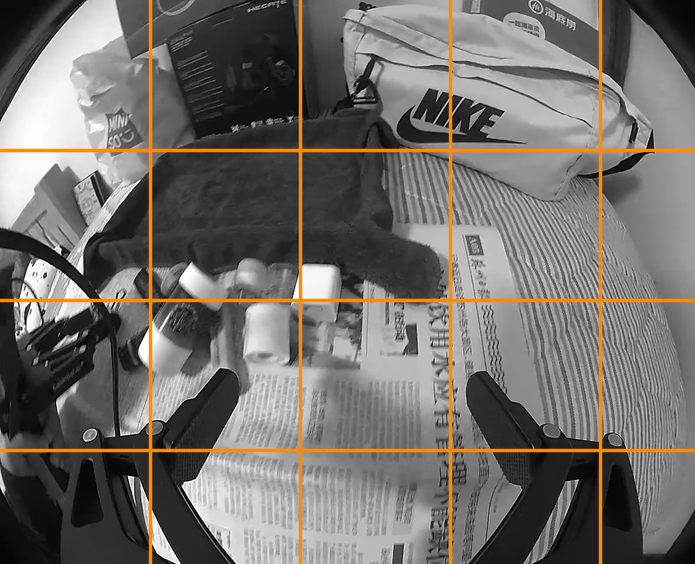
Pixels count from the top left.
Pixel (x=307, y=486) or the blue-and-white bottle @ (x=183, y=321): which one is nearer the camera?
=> pixel (x=307, y=486)
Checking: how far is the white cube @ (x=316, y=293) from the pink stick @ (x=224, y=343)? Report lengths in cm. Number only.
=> 7.2
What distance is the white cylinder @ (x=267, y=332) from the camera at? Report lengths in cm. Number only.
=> 15.1
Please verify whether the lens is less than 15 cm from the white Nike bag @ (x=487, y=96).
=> nope
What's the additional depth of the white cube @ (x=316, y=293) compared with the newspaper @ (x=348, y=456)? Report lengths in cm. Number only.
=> 3.7
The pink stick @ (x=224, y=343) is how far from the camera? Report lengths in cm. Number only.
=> 16.2
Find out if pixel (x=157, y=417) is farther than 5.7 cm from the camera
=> yep
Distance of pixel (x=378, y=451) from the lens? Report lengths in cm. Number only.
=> 12.8
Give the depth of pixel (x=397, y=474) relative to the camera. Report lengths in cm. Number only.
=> 11.7
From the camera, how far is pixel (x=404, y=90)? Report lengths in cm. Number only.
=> 22.1
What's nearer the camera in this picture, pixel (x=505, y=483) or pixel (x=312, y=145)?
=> pixel (x=505, y=483)
